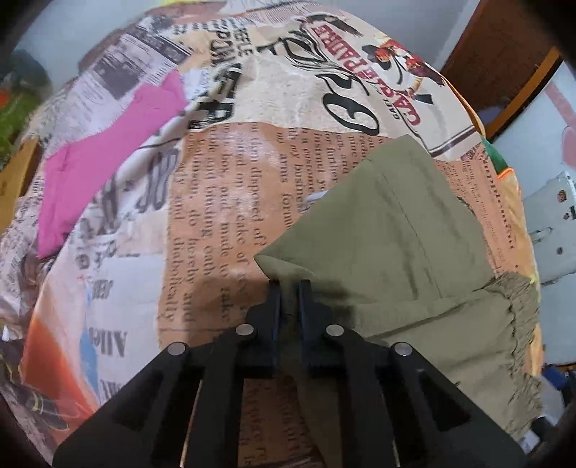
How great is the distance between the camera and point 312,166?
168 mm

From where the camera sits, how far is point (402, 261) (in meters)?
0.13

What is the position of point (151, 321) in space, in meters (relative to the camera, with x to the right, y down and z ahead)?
(-0.079, 0.051, 0.101)

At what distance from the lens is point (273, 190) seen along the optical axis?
0.510 feet

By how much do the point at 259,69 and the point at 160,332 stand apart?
0.23 m

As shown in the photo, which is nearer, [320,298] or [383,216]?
[320,298]

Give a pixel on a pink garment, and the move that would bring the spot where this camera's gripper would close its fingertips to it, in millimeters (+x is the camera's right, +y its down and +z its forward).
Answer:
(108, 162), offset (-179, -104, 26)

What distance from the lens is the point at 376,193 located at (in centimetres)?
14.7

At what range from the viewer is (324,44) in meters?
0.27

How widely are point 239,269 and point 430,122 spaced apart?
31.3 cm

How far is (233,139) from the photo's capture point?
0.516 ft

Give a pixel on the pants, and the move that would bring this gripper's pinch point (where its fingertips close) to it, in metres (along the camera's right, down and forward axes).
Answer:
(407,245), offset (0.079, -0.026, 0.003)

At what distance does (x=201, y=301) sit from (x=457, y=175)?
0.32 metres

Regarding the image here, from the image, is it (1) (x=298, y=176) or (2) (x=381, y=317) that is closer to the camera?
(2) (x=381, y=317)

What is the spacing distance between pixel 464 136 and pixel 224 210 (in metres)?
0.34

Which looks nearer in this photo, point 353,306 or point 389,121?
point 353,306

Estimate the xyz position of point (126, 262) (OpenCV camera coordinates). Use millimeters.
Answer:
(-108, 20, 117)

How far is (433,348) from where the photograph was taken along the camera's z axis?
0.10 m

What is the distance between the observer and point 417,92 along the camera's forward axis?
0.811ft
